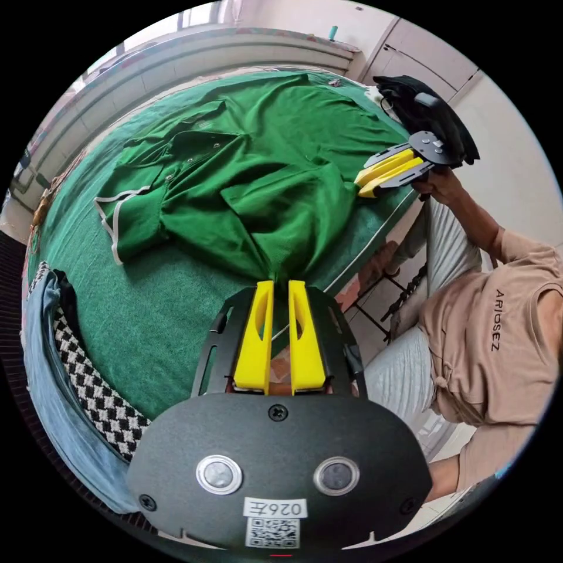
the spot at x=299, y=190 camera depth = 21.9 cm
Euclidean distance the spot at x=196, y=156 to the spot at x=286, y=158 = 15.6 cm
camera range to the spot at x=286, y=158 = 24.1 cm
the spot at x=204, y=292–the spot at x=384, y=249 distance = 30.9 cm
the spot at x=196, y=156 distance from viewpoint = 20.2 cm
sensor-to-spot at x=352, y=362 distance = 7.1 cm
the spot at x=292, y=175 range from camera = 22.9 cm
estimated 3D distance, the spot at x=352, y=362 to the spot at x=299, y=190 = 23.1 cm
